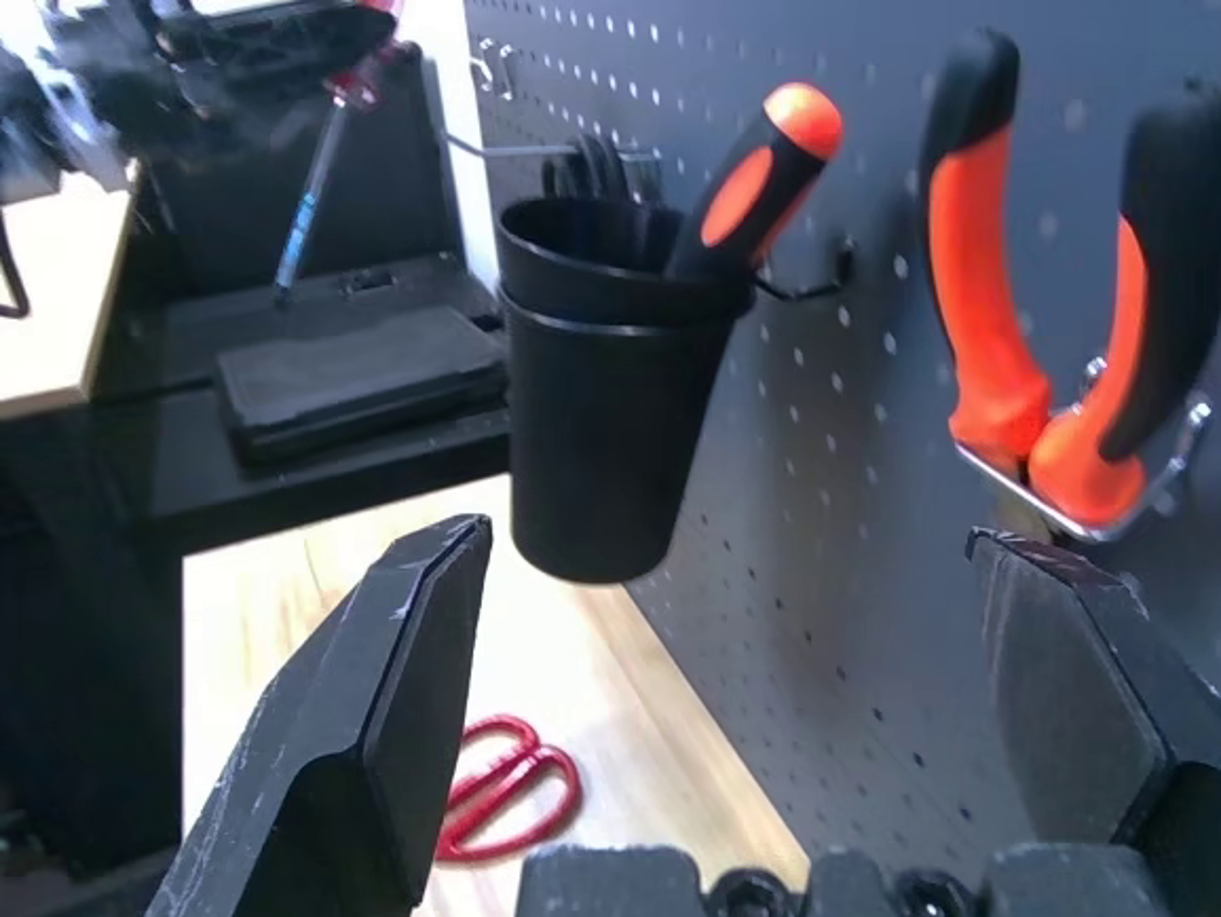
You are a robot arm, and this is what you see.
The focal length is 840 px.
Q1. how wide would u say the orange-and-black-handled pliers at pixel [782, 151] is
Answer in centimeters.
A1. 2.3cm

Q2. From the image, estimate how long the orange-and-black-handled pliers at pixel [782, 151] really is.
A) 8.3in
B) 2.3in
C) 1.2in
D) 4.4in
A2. B)

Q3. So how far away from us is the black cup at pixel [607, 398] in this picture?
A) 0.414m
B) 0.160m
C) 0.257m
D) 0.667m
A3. C)

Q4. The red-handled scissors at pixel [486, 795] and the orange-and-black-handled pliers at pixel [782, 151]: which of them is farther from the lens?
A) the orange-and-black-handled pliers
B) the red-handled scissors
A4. B)

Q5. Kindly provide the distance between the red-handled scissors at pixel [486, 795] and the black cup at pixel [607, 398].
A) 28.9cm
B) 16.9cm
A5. A)

